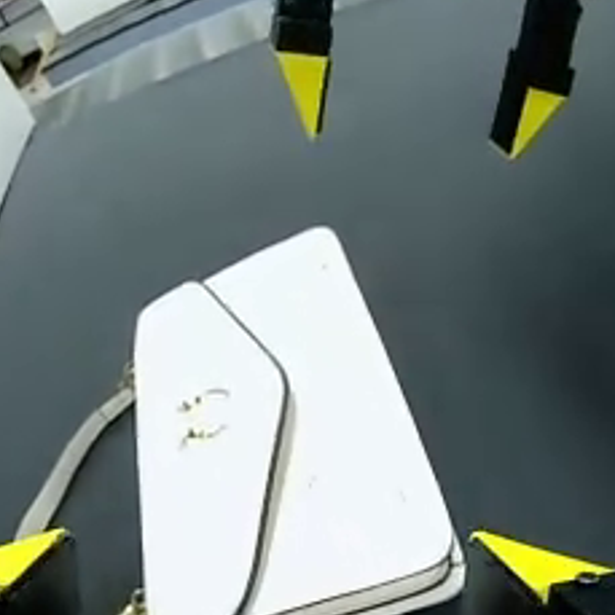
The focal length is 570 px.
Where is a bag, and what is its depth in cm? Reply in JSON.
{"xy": [286, 447], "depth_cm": 24.5}
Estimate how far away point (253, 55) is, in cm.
69.9
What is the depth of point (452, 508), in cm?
25.7
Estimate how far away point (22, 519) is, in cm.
34.0
